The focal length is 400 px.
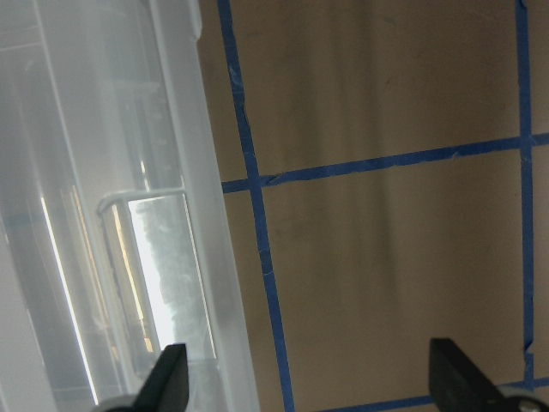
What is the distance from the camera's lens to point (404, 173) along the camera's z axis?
0.347 m

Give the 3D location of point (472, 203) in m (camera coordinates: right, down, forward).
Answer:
(0.171, 0.000, 0.353)

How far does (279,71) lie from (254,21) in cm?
4.3

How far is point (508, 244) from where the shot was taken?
1.183 feet

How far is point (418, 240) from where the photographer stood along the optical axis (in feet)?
1.180

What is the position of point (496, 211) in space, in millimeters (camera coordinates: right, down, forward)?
(194, 7, 354)

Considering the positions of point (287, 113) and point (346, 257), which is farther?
point (346, 257)

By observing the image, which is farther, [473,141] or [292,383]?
[292,383]

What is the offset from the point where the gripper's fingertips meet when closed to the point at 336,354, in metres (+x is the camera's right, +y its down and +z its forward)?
(0.044, 0.086, 0.223)

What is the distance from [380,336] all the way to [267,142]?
0.213 metres

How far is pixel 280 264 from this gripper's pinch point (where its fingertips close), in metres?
0.204

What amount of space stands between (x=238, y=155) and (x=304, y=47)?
0.342 ft

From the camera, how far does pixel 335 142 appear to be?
1.117 ft

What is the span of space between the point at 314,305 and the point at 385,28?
0.248 metres

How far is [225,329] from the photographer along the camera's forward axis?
0.178m

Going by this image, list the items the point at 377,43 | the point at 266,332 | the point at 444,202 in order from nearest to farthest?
the point at 377,43
the point at 444,202
the point at 266,332

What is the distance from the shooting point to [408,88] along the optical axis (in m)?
0.332

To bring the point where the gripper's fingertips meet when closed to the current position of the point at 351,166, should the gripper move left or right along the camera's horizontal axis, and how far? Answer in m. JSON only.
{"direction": "right", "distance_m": 0.051}

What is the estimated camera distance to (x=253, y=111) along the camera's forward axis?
33.4 centimetres

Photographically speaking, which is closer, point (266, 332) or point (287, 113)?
point (287, 113)

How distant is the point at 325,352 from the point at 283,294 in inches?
2.85

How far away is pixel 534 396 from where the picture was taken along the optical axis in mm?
394

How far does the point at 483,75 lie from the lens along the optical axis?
0.330m

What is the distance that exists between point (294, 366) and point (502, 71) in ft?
1.062

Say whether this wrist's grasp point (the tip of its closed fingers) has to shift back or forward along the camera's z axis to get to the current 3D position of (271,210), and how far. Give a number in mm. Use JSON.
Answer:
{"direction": "forward", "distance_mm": 193}

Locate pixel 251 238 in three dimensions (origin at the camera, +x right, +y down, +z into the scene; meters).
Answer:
(-0.025, 0.031, 0.357)

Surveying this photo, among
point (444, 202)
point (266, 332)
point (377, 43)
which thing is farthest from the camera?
point (266, 332)
